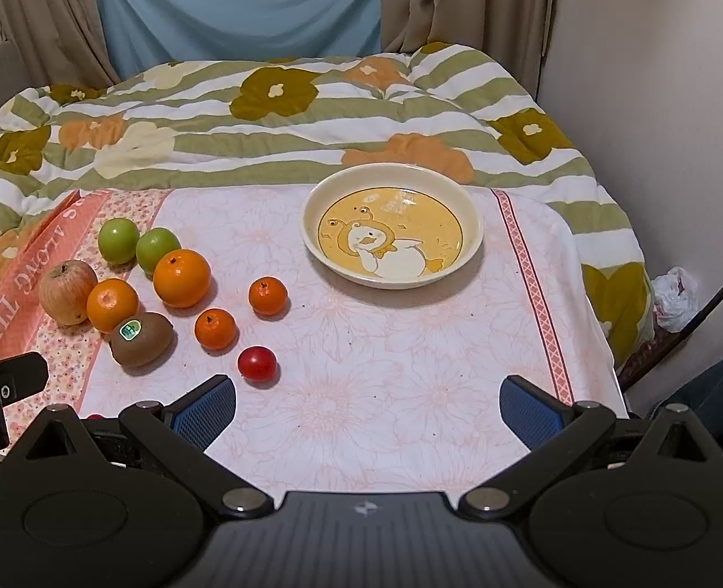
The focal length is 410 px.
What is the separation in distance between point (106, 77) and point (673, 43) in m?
1.916

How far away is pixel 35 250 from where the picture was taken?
16.49 inches

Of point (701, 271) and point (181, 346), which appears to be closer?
point (181, 346)

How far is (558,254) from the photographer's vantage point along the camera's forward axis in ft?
1.418

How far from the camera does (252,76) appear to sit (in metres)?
1.073

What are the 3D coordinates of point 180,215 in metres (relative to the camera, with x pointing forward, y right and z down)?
(0.494, -0.234, -0.100)

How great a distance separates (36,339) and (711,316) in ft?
3.865

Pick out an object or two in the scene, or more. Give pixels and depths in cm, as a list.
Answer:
- tomato (257, 363): 33.9 cm

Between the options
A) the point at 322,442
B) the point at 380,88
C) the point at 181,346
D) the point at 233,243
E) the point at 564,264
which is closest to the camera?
the point at 322,442

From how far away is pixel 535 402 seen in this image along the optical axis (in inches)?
4.19

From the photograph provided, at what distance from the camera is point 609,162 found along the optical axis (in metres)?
1.039

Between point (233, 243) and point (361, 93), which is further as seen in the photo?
point (361, 93)

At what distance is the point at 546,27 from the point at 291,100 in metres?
0.995

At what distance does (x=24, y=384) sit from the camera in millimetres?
132

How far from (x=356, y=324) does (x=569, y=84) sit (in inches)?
50.90

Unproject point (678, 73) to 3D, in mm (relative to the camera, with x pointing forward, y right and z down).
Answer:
(654, 749, -515)

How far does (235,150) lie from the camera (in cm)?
90.5

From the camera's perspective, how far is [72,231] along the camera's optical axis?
0.478m
